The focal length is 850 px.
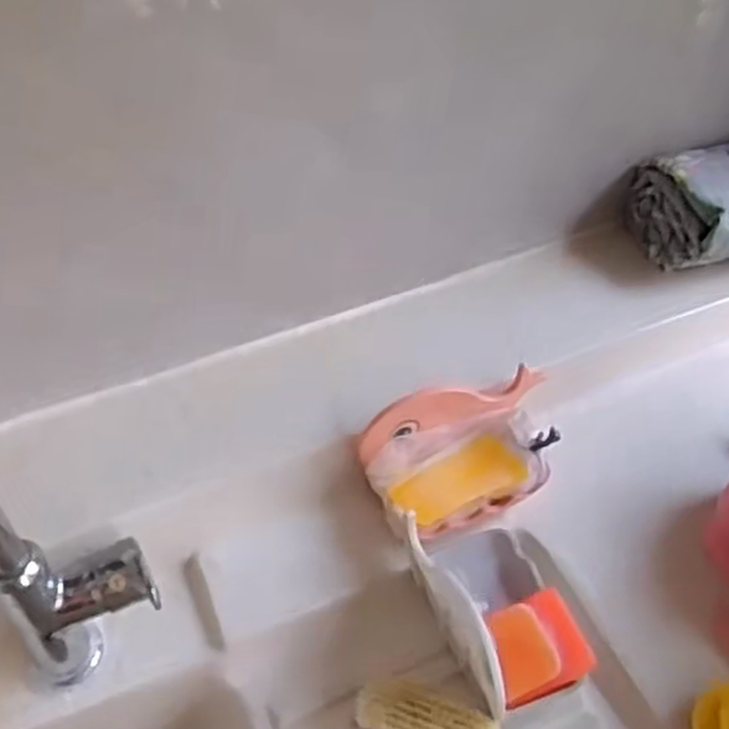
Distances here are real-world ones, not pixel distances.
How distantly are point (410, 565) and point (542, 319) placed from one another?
0.267m

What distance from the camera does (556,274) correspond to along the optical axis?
2.527 ft

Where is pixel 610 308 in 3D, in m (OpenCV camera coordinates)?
(0.222, -0.050, 0.769)

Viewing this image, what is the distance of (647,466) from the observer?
691 mm

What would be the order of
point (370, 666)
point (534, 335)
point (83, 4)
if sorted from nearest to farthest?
point (83, 4) < point (370, 666) < point (534, 335)

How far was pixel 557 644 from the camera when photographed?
0.547 meters

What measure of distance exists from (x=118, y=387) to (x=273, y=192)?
18.5cm

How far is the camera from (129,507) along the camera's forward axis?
61.5 cm

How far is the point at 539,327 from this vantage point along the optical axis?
0.753 metres

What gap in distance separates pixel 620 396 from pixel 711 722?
291 mm

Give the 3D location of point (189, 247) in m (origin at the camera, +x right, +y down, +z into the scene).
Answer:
(-0.125, -0.083, 0.615)

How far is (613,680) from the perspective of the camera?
0.563m

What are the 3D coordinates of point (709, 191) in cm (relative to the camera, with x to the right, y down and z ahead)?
(29.4, -14.7, 72.8)

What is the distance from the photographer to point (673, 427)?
0.706 meters

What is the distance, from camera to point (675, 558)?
636 millimetres

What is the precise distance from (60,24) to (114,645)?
0.409 meters

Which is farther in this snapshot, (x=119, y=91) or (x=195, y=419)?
(x=195, y=419)

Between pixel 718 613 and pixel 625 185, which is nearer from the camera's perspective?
pixel 718 613

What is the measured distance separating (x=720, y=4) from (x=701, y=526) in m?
0.462

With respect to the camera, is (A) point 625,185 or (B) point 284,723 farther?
(A) point 625,185

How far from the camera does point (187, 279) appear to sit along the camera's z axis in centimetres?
62.6

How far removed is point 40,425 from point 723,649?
506 millimetres

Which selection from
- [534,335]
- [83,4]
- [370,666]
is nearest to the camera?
[83,4]
